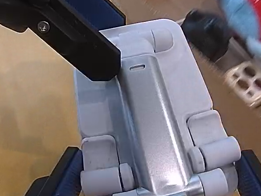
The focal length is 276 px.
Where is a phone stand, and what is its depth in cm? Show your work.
Position in the image: (155, 108)
Edge pixels: (81, 138), (212, 104)
Size in the image = √((212 - 81)² + (138 - 104)²) = 135 px
Physical size ≈ 6.0 cm
Distance = focal length · physical size / size in the image = 276 · 6.0 / 135 = 12.3 cm
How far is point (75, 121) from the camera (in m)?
0.251
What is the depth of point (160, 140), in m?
0.107
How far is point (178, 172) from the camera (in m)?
0.100
